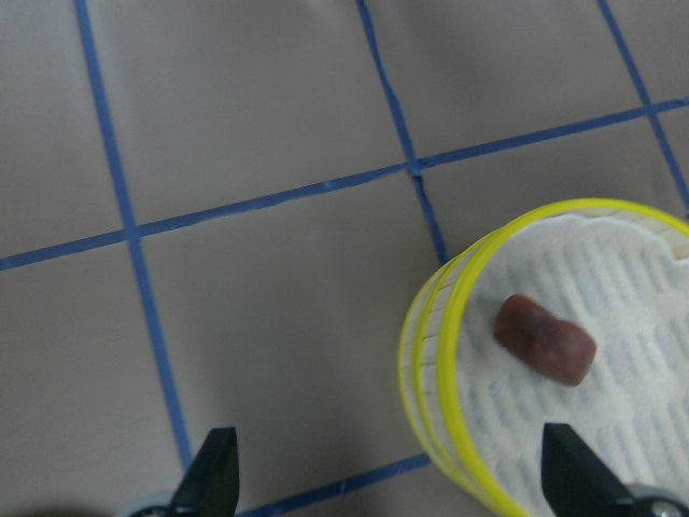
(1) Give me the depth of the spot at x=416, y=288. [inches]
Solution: About 16.5 in
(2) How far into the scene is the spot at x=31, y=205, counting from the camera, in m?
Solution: About 0.401 m
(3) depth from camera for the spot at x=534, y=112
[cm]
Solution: About 46.1 cm
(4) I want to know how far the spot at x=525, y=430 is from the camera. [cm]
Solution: About 31.4 cm
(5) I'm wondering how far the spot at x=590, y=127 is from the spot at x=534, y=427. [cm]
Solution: About 29.3 cm
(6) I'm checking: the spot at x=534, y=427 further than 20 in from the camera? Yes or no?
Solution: No
